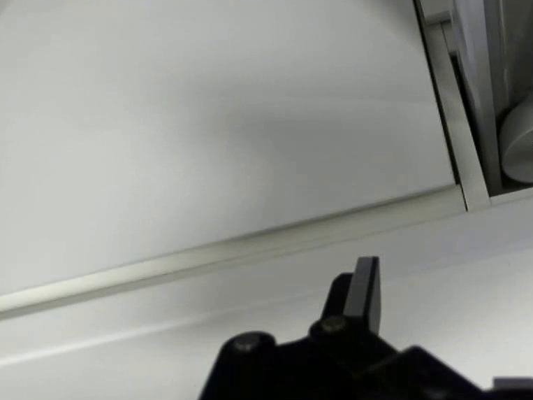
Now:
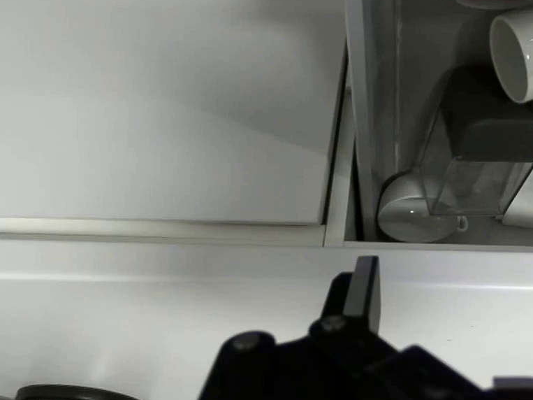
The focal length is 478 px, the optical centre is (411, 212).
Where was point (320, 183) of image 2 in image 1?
[440, 136]
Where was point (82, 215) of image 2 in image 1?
[191, 244]
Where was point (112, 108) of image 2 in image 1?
[182, 120]
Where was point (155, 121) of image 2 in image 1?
[231, 120]
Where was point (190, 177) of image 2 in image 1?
[290, 172]
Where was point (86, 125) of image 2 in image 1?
[162, 146]
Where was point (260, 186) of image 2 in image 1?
[371, 159]
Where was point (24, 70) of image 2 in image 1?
[83, 107]
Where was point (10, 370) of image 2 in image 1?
out of view
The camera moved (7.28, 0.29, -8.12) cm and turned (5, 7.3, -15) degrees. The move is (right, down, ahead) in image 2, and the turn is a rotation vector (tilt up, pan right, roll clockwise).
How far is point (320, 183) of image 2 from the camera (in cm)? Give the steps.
Same point in image 1: (440, 136)
Lens distortion: small
Without the rotation = (440, 136) rotated by (-5, -7.3, 15) degrees = (393, 180)
Disparity in x = 393 - 320 = 73 px
Pixels from centre = 393 - 411 = -18 px
Depth = (focal length * move right - pixels from centre * move ahead) / disparity = (478 * 7.28 - (-18) * (-8.12)) / 73 = (3479.84 - 146.16) / 73 = 3333.68 / 73 = 45.7 cm
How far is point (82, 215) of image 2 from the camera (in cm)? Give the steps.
Same point in image 1: (191, 244)
Lens distortion: small
Without the rotation = (191, 244) rotated by (-5, -7.3, 15) degrees = (105, 218)
Disparity in x = 105 - 82 = 23 px
Pixels from centre = 105 - 411 = -306 px
Depth = (focal length * move right - pixels from centre * move ahead) / disparity = (478 * 7.28 - (-306) * (-8.12)) / 23 = (3479.84 - 2484.72) / 23 = 995.12 / 23 = 43.3 cm
